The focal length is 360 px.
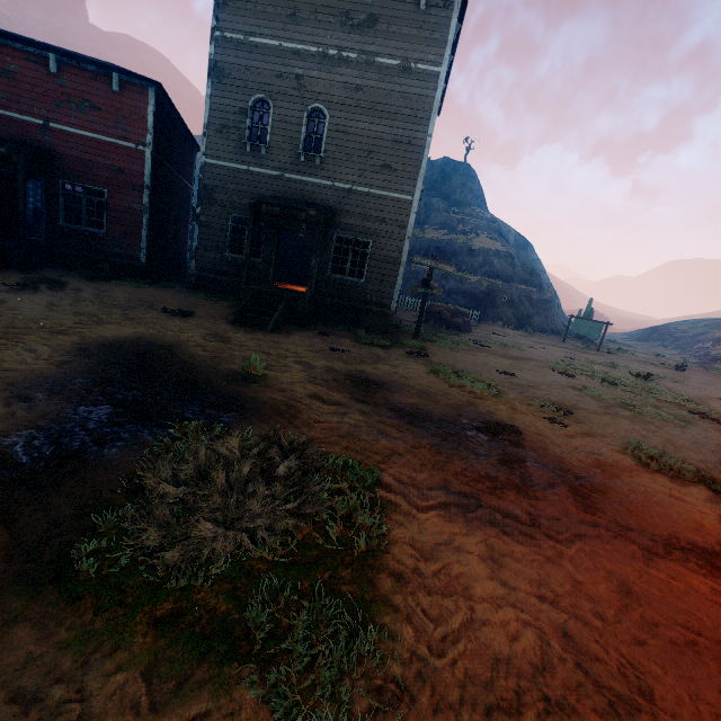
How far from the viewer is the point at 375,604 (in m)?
2.45

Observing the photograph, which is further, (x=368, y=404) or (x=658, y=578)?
(x=368, y=404)

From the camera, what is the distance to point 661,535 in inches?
159

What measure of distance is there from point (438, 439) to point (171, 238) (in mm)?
16797

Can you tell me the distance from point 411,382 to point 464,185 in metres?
52.5

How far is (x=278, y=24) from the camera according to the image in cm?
1205

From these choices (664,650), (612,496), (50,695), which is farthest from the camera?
(612,496)

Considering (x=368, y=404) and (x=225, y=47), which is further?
(x=225, y=47)

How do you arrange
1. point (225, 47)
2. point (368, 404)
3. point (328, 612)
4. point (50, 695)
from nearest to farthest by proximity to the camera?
point (50, 695) < point (328, 612) < point (368, 404) < point (225, 47)

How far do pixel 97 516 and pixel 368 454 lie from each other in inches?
110

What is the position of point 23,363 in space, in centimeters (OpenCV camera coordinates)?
(-473, 4, 506)

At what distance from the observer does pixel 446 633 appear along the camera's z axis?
7.71ft

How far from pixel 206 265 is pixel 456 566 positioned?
14.0m

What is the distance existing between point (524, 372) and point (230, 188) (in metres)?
12.5

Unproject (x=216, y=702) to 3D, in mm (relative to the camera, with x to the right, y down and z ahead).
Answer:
(-698, 1661, 1751)

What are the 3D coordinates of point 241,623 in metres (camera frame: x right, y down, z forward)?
(-0.71, 1.57, 2.15)

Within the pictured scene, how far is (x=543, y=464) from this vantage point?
5.29 meters

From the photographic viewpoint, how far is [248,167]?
13078 mm

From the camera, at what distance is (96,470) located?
3139mm

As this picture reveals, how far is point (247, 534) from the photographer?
2.66 meters

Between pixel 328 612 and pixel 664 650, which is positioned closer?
pixel 328 612

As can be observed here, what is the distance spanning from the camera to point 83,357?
5.73 metres

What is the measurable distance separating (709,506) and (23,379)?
9.32 m
